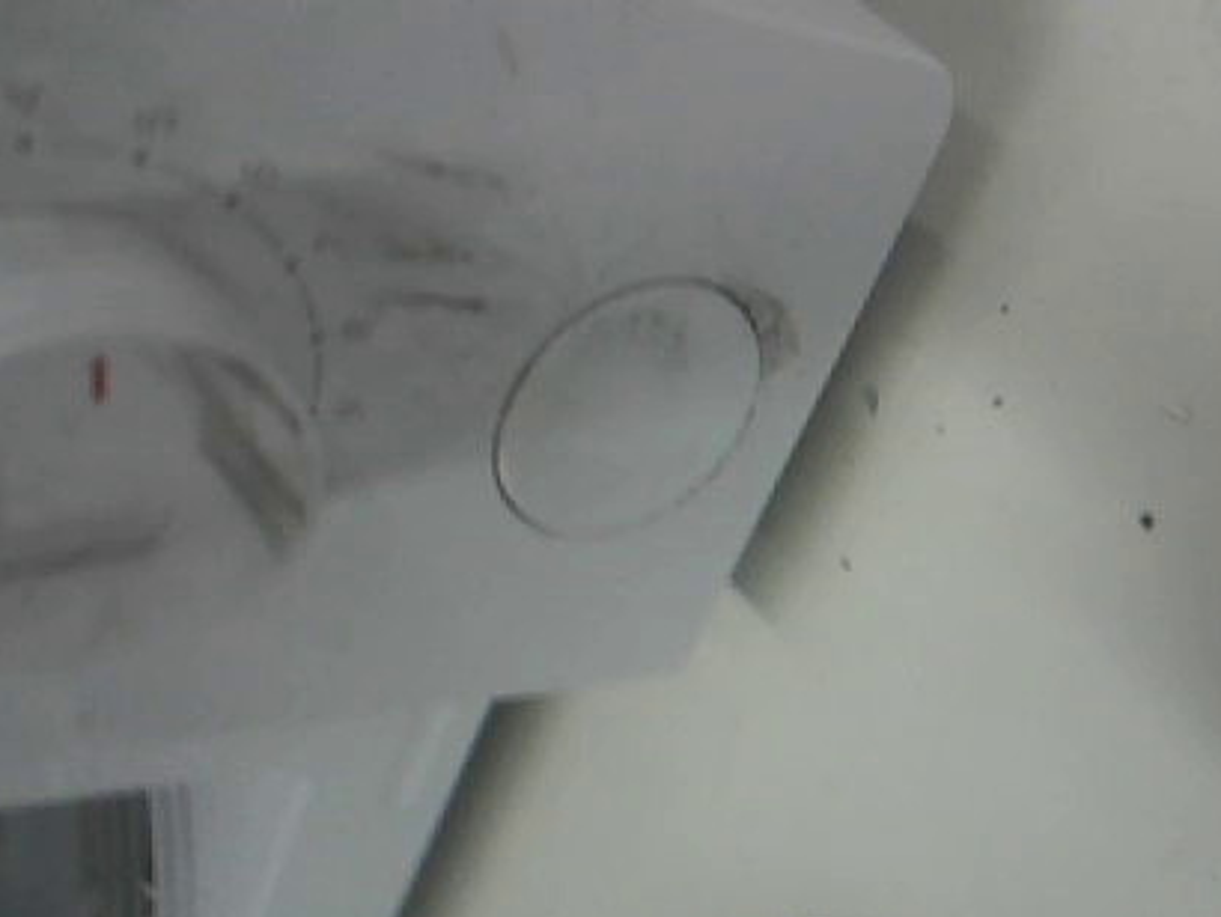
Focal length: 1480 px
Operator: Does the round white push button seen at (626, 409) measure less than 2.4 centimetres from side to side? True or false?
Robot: False
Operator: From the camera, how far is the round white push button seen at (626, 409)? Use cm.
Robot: 16.8
